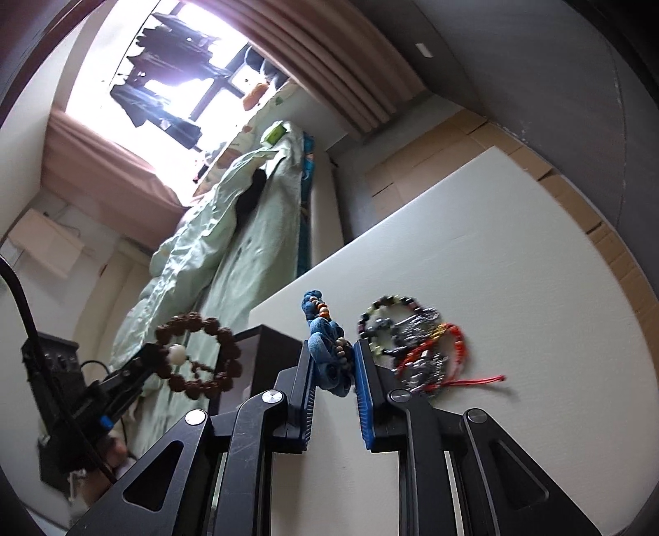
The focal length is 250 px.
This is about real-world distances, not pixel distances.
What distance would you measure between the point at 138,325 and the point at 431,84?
2135mm

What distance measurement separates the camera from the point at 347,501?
0.152 m

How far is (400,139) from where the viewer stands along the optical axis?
1181mm

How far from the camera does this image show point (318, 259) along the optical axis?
27.94 inches

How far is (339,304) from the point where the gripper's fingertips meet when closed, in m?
0.146

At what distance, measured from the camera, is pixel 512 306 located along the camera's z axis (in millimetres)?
144

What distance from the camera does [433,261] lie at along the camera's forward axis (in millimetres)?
211

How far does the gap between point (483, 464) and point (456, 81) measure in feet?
4.178

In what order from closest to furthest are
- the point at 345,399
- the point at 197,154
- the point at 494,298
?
1. the point at 494,298
2. the point at 345,399
3. the point at 197,154

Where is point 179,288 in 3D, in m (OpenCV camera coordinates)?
(-0.511, 0.016, 0.734)

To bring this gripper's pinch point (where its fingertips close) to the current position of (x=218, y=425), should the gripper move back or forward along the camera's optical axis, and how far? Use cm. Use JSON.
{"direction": "back", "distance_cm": 6.1}

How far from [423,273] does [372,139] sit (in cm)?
150.2

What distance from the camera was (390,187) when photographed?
1062 millimetres

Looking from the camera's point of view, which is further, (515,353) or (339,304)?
(339,304)

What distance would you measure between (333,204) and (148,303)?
109.7 cm

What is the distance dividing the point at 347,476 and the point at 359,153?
1.593 m

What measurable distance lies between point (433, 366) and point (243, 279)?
0.459 meters

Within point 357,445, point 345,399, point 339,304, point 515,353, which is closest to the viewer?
point 515,353

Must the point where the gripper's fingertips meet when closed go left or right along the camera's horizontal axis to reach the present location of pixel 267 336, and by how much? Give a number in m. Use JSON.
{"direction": "left", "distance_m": 0.069}

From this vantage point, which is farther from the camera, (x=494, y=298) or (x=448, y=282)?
(x=448, y=282)

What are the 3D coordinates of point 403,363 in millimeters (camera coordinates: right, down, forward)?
(53, 61, 182)

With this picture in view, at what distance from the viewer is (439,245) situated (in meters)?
0.214

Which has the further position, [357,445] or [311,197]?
[311,197]

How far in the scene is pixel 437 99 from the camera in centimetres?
112.5

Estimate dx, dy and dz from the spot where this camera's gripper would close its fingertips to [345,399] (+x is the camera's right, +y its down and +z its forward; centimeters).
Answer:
(1.0, 6.7, 8.2)

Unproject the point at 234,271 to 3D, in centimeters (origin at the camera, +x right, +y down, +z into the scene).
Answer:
(-24.5, -3.0, 60.0)

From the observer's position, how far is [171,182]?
1631 mm
